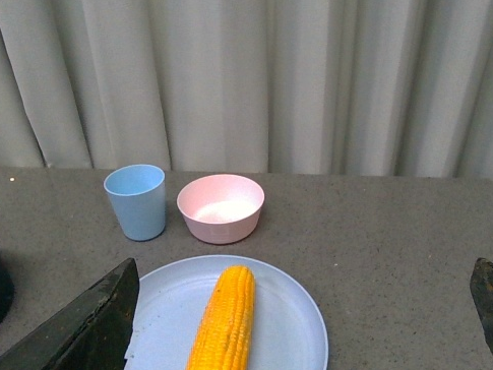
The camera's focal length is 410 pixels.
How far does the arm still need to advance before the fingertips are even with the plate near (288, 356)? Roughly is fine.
Approx. 17 cm.

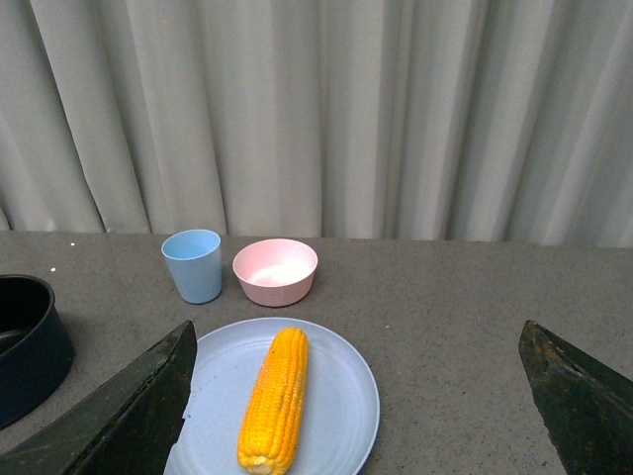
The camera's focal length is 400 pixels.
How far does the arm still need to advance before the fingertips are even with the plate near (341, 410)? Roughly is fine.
Approx. 18 cm.

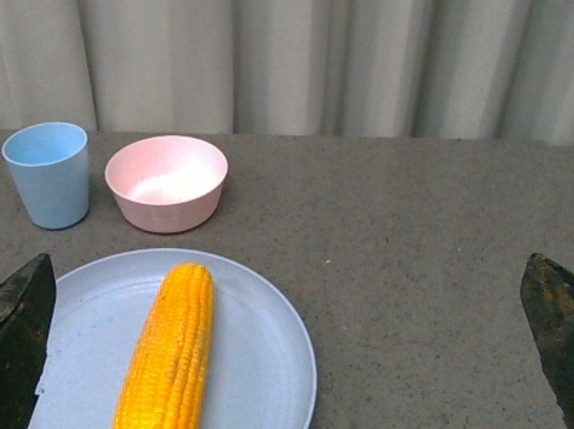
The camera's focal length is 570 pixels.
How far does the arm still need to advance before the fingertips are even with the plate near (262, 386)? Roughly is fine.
Approx. 17 cm.

